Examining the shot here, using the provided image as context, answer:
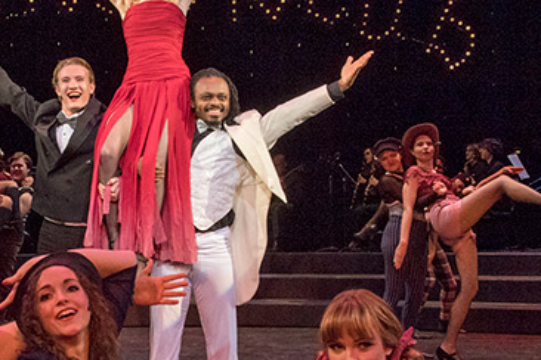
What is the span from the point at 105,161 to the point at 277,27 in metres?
7.87

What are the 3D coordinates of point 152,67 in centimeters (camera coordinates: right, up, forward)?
(-46, 44, 373)

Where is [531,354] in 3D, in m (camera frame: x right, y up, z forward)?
(1.69, -1.14, 6.36)

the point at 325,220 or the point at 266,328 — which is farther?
the point at 325,220

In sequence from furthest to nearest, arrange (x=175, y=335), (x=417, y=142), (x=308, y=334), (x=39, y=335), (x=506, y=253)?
(x=506, y=253)
(x=308, y=334)
(x=417, y=142)
(x=175, y=335)
(x=39, y=335)

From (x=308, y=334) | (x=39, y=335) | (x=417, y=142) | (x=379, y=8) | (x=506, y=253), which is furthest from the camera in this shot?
(x=379, y=8)

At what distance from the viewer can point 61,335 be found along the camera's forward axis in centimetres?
204

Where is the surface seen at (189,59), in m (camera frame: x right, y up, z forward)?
(-0.96, 1.43, 11.47)

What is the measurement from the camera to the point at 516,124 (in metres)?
11.6

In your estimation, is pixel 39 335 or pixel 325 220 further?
pixel 325 220

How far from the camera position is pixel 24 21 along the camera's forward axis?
11160 mm

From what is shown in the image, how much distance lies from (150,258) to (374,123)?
8347mm

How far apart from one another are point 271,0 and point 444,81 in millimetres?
2220

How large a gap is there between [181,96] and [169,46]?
0.66 ft

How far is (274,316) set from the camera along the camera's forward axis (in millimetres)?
8193

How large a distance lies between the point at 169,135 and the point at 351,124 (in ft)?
27.0

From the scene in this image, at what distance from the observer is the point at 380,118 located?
459 inches

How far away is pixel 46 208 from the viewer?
388cm

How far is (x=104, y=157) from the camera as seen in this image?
374 cm

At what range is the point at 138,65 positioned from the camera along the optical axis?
3.75 m

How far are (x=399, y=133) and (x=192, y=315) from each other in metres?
4.38

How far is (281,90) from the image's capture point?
38.4 ft

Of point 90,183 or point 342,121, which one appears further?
point 342,121
